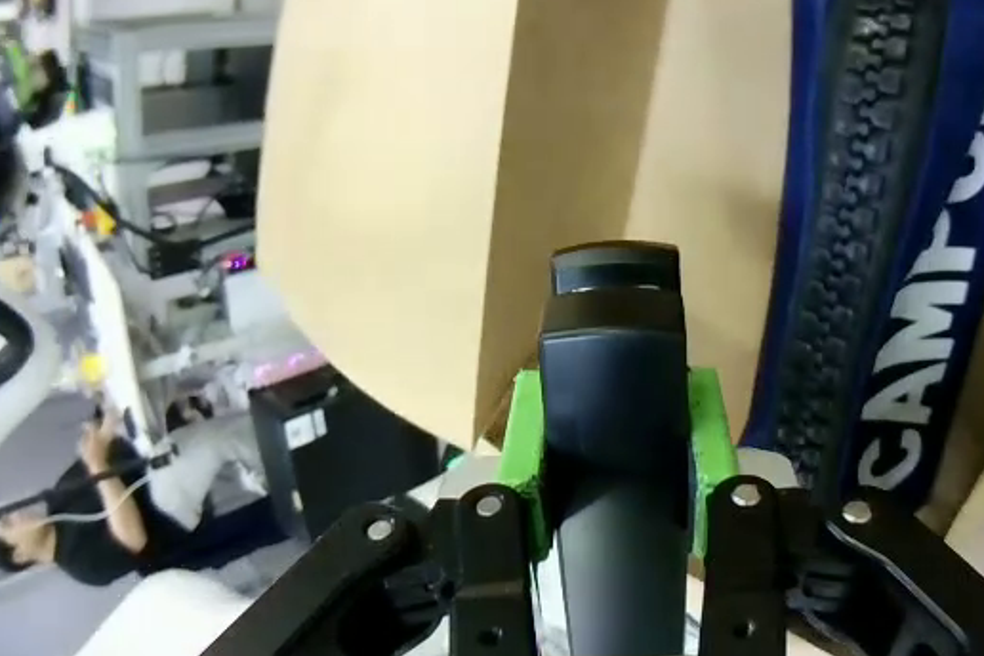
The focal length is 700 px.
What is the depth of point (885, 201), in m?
0.15
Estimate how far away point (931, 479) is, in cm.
22.5
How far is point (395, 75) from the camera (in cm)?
26.4
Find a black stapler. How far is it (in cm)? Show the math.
Pixel: (615, 334)
Edge pixels: (543, 453), (690, 448)
Apparent size = sqrt((690 - 543)^2 + (453 - 448)^2) = 147 px
Real size ≈ 2.7 cm
Distance from the camera = focal length * real size / apparent size = 700 * 2.7 / 147 = 12.9 cm
